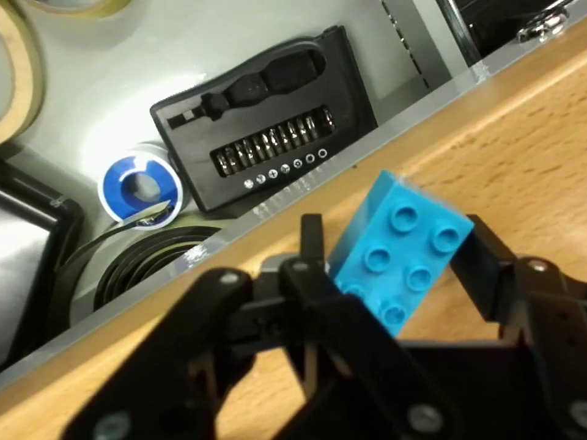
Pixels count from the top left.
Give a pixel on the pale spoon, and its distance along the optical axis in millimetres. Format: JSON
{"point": null, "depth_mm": null}
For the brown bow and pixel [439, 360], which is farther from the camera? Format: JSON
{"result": null}
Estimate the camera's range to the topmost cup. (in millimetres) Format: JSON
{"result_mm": null}
